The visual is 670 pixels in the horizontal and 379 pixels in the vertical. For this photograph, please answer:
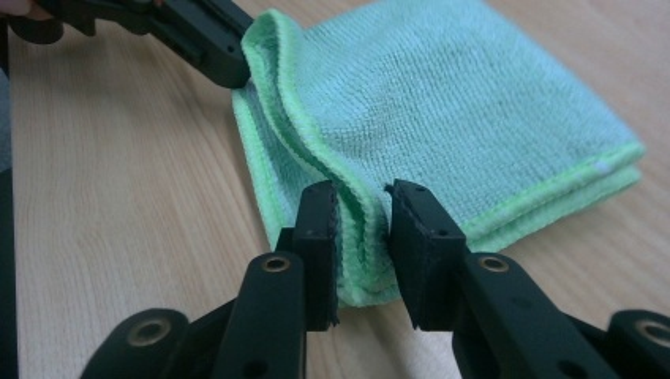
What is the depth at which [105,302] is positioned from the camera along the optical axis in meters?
0.120

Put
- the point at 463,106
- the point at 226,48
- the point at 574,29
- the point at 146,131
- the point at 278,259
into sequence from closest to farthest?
the point at 278,259, the point at 463,106, the point at 226,48, the point at 146,131, the point at 574,29

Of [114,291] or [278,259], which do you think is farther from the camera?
[114,291]

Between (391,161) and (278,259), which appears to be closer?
(278,259)

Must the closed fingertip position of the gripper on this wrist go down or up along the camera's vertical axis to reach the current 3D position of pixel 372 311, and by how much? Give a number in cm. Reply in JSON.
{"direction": "down", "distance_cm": 3.3}

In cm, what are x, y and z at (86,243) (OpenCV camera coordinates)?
(-9.7, 2.2, 13.4)

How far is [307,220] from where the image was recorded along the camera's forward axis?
0.251 ft

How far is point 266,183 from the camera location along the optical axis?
0.372 ft

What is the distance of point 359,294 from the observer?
93 millimetres

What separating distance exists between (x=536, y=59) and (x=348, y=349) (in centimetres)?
12.2

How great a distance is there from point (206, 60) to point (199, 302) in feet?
0.317

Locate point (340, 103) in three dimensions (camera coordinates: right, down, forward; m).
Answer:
(0.002, -0.027, 0.109)

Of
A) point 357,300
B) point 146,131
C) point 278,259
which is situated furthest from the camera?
point 146,131

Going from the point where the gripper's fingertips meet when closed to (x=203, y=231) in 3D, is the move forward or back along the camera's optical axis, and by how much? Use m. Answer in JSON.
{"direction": "forward", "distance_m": 0.022}

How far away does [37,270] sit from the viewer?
0.421 feet

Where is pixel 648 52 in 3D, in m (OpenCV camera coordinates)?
(0.168, -0.073, 0.183)

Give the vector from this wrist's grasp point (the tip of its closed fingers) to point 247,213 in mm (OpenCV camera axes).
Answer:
(-44, 3, 25)

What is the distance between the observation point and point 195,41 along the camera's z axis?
13.7 cm

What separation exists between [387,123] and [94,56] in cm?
20.3

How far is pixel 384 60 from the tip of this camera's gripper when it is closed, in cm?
6.0

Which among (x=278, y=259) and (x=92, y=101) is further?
(x=92, y=101)

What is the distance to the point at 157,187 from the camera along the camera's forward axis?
14.8 cm

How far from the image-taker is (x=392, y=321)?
0.110 m

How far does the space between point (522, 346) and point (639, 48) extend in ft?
0.722

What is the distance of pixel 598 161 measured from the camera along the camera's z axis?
10.9cm

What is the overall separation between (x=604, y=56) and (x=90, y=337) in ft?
0.874

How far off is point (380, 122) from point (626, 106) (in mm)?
137
